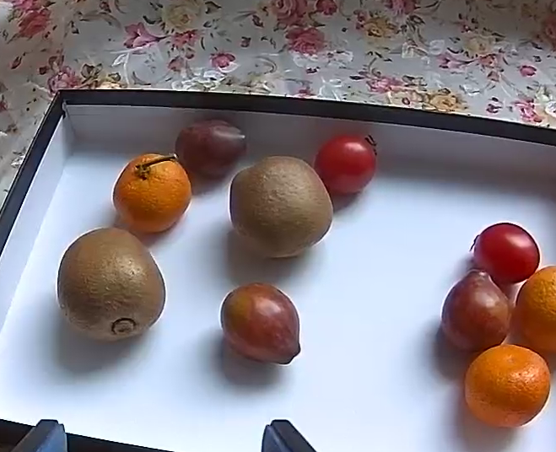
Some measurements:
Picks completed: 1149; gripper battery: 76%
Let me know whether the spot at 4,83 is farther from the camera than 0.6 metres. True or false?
False
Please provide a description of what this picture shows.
Several pieces of produce, including brown, orange, red and purplish ones, are spread out in a shallow white box with a dark rim, beside a floral-patterned cloth.
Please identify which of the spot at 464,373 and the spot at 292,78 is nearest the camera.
The spot at 464,373
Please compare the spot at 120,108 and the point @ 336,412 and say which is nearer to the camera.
The point @ 336,412
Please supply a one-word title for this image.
Produce
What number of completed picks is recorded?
1149 picks
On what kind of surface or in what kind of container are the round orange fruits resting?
In a white box
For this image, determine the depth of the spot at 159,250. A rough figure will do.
0.34 metres
